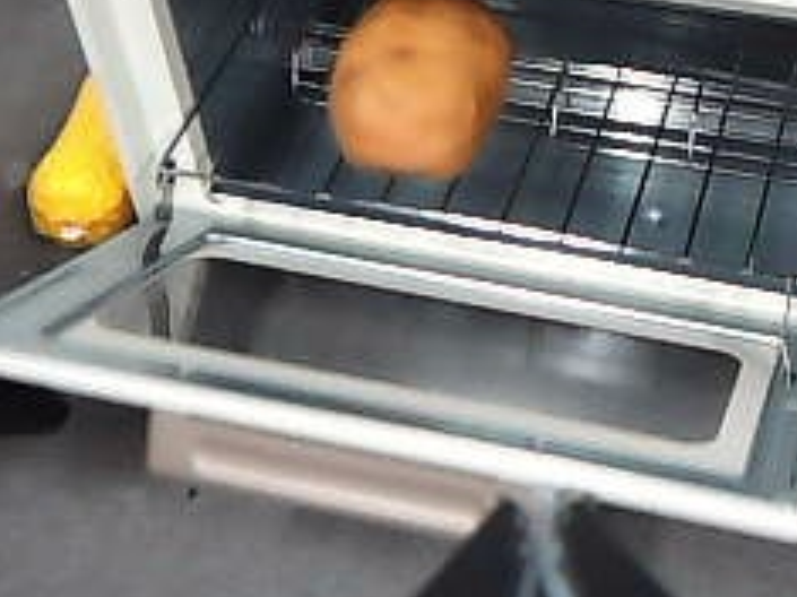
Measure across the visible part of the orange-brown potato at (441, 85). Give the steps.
Real size ≈ 6.4 cm
Endpoints: (332, 58), (503, 101)
Size in the image = sqrt((503 - 332)^2 + (101 - 58)^2) = 176 px
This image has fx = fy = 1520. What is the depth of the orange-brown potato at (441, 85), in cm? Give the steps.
Depth = focal length * real size / size in the image = 1520 * 6.4 / 176 = 55.3 cm
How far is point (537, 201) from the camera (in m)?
0.659
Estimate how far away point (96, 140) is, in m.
0.666
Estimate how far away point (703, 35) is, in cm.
69.2
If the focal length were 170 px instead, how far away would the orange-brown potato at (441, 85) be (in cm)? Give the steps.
Depth = focal length * real size / size in the image = 170 * 6.4 / 176 = 6.2 cm
